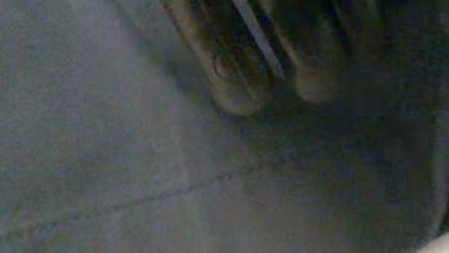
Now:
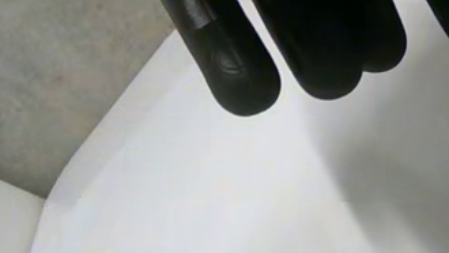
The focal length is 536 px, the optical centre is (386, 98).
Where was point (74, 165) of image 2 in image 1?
out of view
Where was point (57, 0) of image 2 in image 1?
out of view
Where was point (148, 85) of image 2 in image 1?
out of view
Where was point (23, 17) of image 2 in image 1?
out of view
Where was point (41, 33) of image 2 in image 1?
out of view
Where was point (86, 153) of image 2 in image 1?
out of view
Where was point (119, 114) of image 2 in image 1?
out of view
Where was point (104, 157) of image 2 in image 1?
out of view
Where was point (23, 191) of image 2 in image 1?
out of view
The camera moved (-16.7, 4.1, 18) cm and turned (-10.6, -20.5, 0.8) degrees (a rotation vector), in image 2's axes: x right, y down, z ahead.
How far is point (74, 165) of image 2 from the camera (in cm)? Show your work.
Match in image 1: out of view, so can't triangulate
Depth by eye ~ 54.0 cm
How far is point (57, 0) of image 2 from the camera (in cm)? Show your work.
Match in image 1: out of view, so can't triangulate
Depth by eye ~ 51.0 cm
